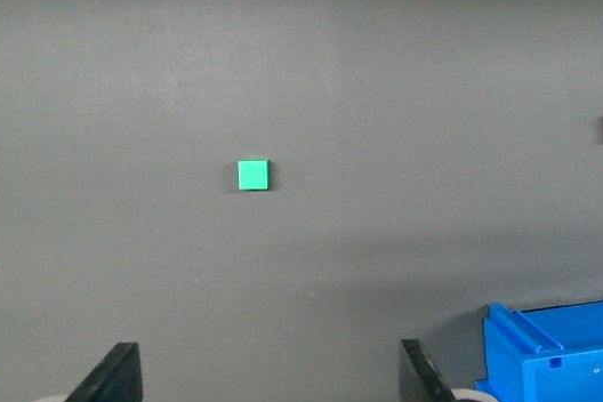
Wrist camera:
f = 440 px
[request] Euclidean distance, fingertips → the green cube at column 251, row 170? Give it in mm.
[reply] 431
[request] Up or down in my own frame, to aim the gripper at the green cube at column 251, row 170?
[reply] up
